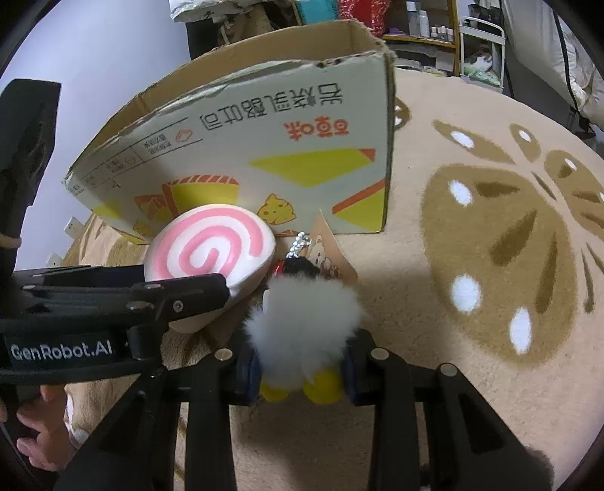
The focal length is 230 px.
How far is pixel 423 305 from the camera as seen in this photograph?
0.374 ft

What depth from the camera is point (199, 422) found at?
0.043m

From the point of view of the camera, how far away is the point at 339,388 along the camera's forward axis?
0.245 ft

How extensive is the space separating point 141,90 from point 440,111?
124.0 centimetres

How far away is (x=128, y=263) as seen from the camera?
0.631ft

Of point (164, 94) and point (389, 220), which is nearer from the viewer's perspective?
point (389, 220)

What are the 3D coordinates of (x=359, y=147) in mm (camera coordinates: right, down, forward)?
(24, -43, 89)

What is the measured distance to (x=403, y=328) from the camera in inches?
4.37

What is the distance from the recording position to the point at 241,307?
0.458 ft

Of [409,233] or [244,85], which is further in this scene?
[409,233]

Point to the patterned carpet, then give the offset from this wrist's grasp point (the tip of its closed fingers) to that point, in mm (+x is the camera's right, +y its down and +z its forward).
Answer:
[472,340], offset (92, 13, -34)

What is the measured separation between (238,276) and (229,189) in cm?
4.7

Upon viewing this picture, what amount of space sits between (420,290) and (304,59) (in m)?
0.205

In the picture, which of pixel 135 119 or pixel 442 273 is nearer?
pixel 442 273

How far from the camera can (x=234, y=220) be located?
11.9 cm

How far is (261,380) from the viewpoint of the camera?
73mm

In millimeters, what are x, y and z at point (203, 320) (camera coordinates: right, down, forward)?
(-51, 36, 111)

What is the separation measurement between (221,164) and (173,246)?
0.048 m

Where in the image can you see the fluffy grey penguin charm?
(306,321)
